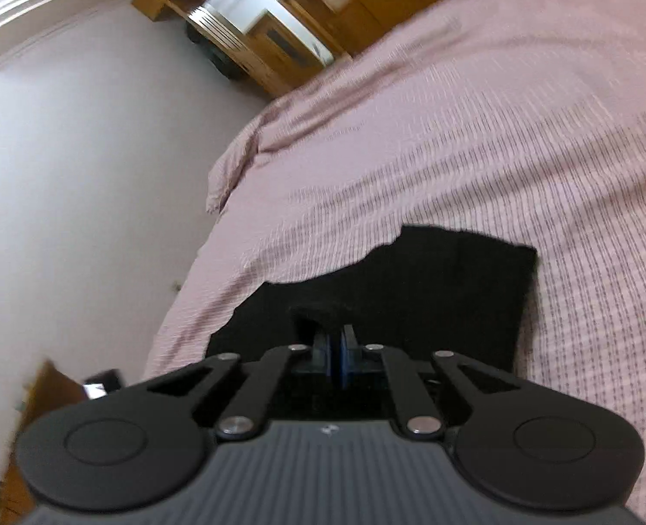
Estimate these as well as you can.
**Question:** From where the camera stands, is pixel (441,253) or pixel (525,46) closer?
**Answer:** Pixel (441,253)

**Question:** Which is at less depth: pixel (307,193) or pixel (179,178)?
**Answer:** Pixel (307,193)

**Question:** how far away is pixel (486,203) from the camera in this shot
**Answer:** 28.8 cm

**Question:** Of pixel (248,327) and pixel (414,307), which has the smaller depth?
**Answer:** Pixel (414,307)

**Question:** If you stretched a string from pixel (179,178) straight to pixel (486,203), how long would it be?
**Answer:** 226.7 cm

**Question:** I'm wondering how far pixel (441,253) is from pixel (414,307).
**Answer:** 5.8 cm

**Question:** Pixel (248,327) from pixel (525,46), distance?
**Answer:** 66.5 cm

